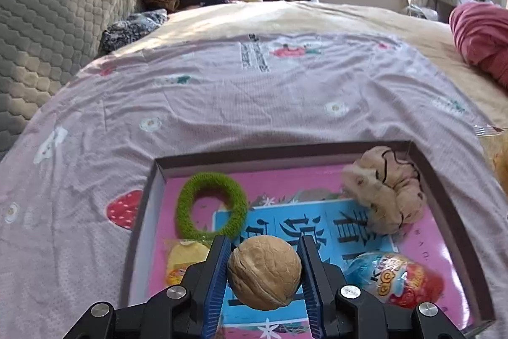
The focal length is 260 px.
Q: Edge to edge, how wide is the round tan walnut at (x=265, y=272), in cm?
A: 3.0 centimeters
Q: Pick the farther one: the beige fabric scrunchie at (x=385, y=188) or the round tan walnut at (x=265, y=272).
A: the beige fabric scrunchie
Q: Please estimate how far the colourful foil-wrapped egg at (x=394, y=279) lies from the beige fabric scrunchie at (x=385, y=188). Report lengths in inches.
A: 3.2 inches
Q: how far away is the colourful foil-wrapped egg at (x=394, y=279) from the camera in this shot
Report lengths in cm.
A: 15.0 centimeters
